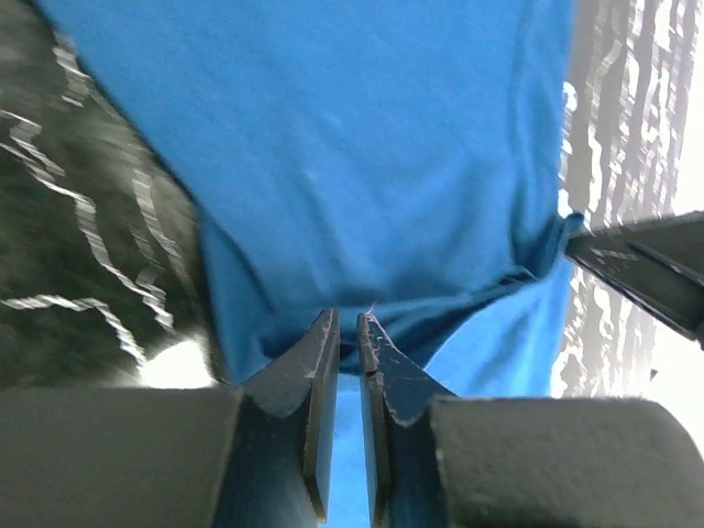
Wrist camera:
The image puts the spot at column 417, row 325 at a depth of 18.9 centimetres.
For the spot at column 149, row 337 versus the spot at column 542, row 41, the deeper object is the spot at column 542, row 41.
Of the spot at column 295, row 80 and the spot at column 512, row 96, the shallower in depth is the spot at column 295, row 80.
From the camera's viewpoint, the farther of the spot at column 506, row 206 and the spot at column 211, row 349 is the spot at column 506, row 206.
